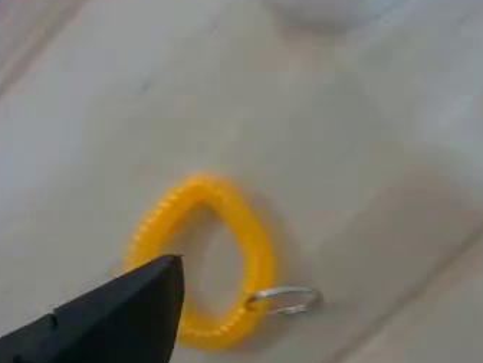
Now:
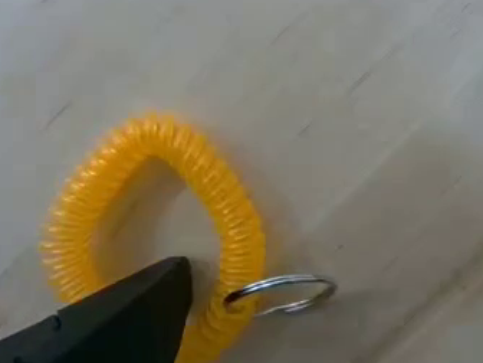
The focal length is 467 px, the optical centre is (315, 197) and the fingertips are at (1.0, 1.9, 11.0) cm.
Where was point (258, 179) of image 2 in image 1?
[274, 215]
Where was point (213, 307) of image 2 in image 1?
[237, 307]
